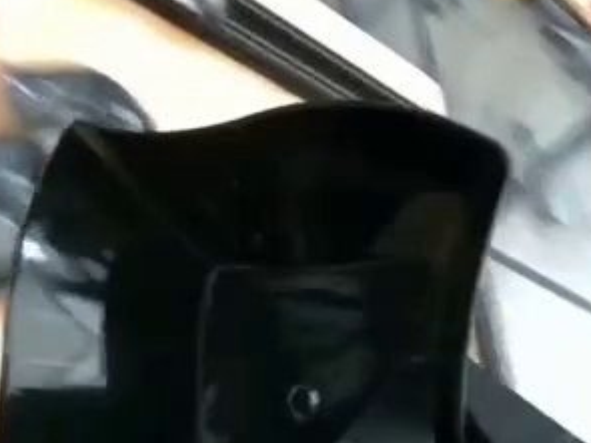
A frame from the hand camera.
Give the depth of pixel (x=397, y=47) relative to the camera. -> about 2.94 m
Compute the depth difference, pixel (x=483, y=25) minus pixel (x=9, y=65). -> about 3.40 m
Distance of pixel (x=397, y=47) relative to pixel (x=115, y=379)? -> about 2.96 m
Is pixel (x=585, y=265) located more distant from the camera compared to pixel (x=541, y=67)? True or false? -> false
